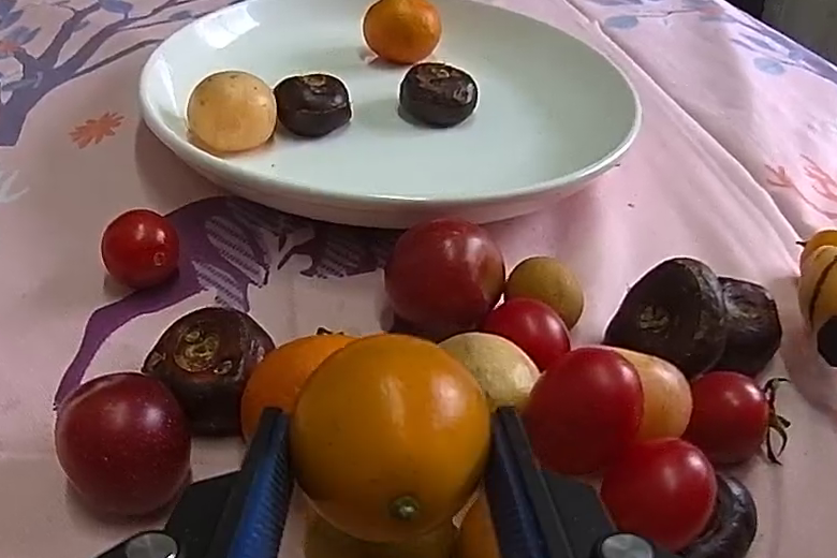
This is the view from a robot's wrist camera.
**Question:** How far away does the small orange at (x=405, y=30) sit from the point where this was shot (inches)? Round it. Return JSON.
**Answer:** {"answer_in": 15}

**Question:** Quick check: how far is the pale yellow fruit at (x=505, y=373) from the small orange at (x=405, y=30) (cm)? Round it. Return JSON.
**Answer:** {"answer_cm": 27}

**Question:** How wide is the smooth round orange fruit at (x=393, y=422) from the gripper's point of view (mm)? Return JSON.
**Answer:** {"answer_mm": 34}

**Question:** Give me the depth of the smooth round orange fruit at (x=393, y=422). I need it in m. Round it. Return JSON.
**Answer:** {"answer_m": 0.10}

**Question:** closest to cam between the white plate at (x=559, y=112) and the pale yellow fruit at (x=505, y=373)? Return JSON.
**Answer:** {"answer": "pale yellow fruit"}

